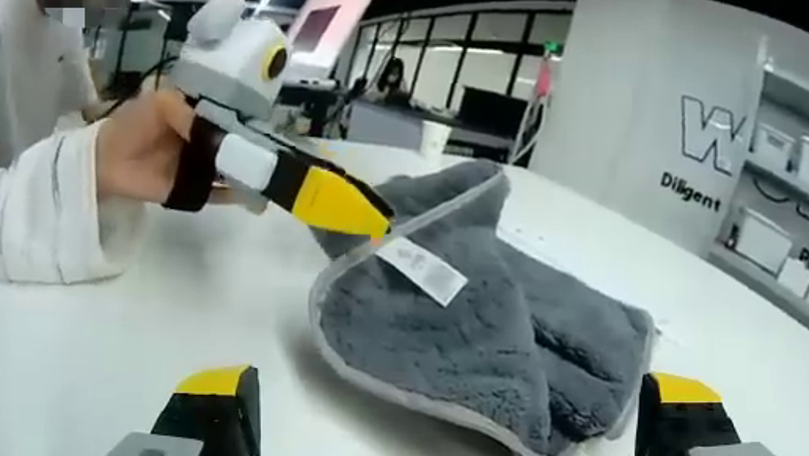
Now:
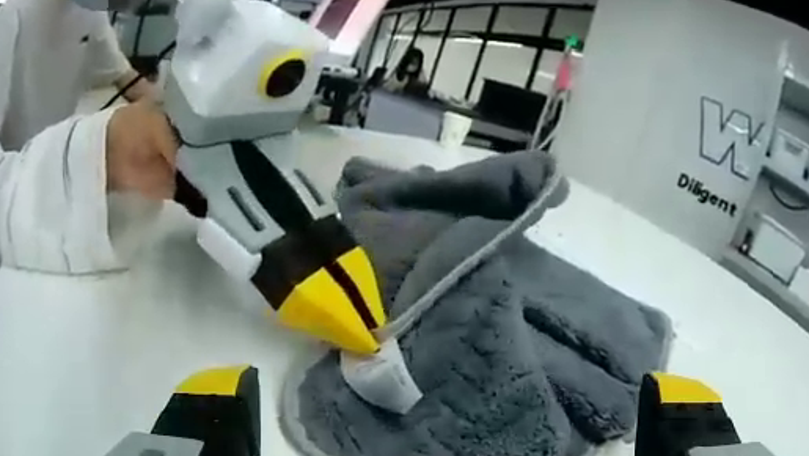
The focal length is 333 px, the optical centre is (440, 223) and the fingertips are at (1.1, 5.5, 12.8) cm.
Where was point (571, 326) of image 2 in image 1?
[548, 327]
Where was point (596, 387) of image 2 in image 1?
[575, 386]
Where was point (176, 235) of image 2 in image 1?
[167, 240]
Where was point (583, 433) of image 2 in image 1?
[563, 431]
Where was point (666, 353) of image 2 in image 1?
[649, 349]
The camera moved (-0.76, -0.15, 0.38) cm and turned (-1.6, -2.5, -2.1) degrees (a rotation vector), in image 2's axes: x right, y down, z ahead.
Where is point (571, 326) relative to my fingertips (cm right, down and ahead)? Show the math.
Match in image 1: (548, 327)
Lens distortion: too large to triangulate
Estimated depth ≈ 19.5 cm
Right of the camera ≈ 8.4 cm
Down from the camera ≈ 6.6 cm
From the fingertips = (right, down, depth) - fingertips = (8.4, 6.6, 19.5) - (1.1, 5.5, 12.8) = (7.3, 1.1, 6.7) cm
Between the fingers? no
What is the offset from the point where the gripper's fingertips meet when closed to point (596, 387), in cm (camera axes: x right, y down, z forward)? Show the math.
Match in image 1: (575, 386)
Lens distortion: too large to triangulate
Estimated depth ≈ 15.3 cm
Right of the camera ≈ 8.6 cm
Down from the camera ≈ 9.1 cm
From the fingertips = (right, down, depth) - fingertips = (8.6, 9.1, 15.3) - (1.1, 5.5, 12.8) = (7.5, 3.6, 2.5) cm
Between the fingers? no
